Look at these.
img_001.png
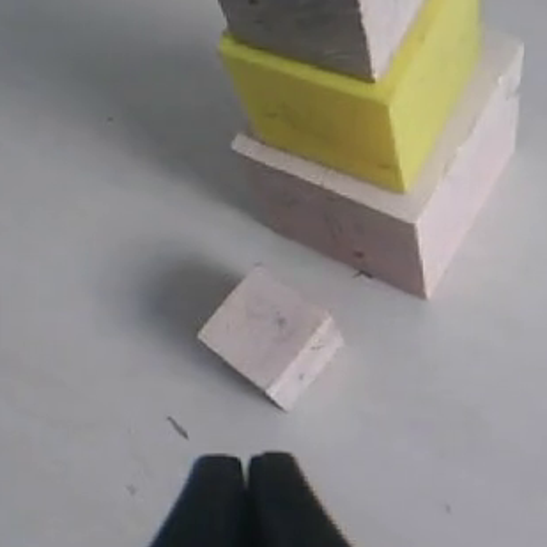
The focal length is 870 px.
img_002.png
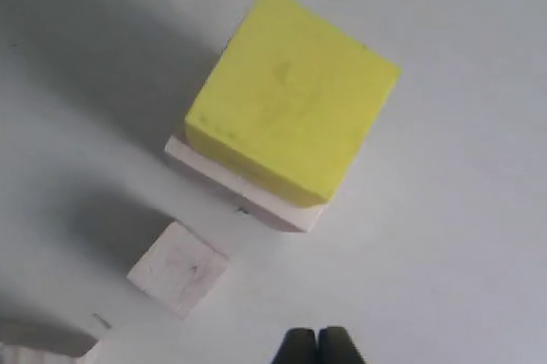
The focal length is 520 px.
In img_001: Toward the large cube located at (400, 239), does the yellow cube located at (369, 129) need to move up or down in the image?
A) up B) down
B
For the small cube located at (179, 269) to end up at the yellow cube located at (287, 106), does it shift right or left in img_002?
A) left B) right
B
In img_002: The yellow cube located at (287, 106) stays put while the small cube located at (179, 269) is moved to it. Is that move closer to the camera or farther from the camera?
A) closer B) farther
A
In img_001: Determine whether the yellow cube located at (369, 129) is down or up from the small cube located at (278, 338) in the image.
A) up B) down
A
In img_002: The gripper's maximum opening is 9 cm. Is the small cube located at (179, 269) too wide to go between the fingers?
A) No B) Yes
A
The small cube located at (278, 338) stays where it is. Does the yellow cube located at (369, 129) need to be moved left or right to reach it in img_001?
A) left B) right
A
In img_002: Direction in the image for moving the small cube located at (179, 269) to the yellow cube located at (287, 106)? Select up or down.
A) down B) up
B
